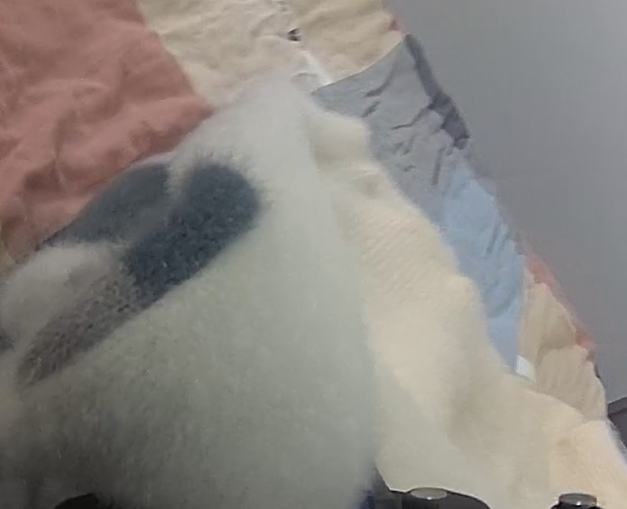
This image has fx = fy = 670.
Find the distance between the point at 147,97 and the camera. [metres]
0.332 metres
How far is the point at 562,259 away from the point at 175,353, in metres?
1.846 metres
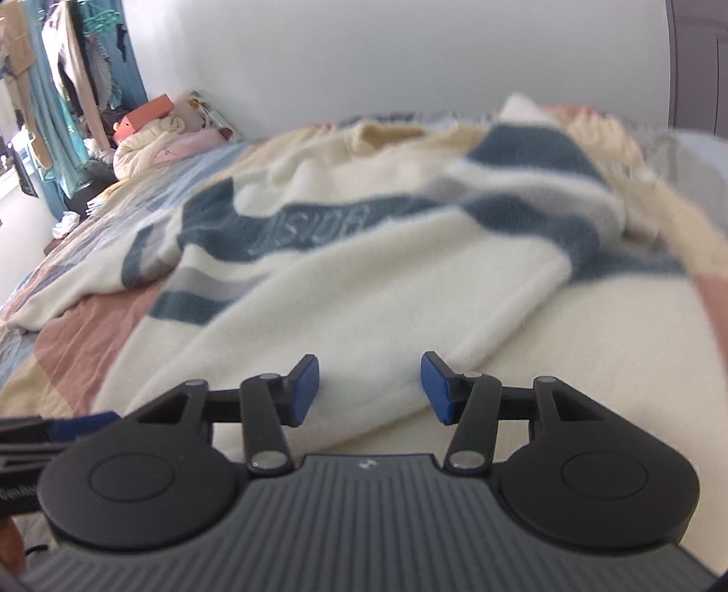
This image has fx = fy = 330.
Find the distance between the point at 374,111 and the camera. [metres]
1.498 metres
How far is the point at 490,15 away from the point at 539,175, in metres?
1.348 metres
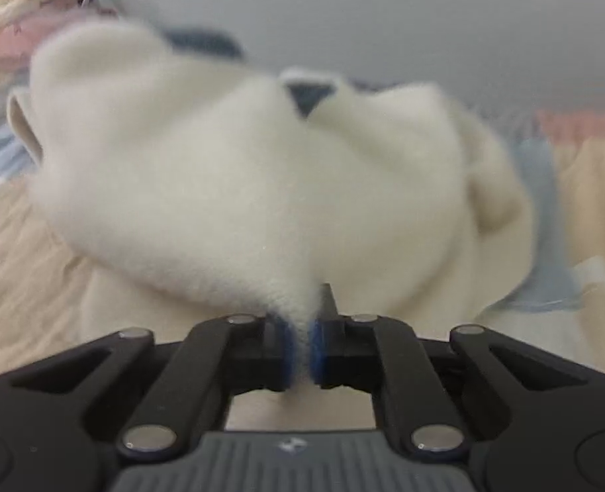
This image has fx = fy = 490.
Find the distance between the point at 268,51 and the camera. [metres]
1.645 metres
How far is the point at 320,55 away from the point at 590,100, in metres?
0.930 metres
